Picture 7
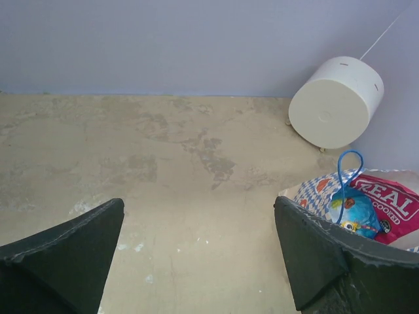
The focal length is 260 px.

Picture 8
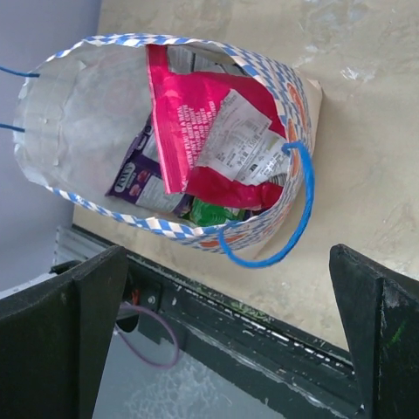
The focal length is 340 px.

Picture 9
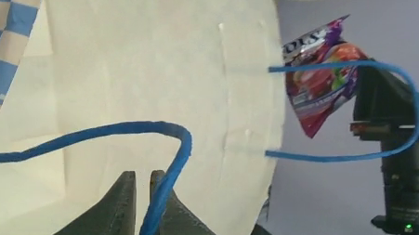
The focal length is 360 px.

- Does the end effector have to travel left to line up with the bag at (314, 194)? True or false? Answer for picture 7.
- False
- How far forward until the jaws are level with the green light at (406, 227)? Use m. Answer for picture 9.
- 0.093 m
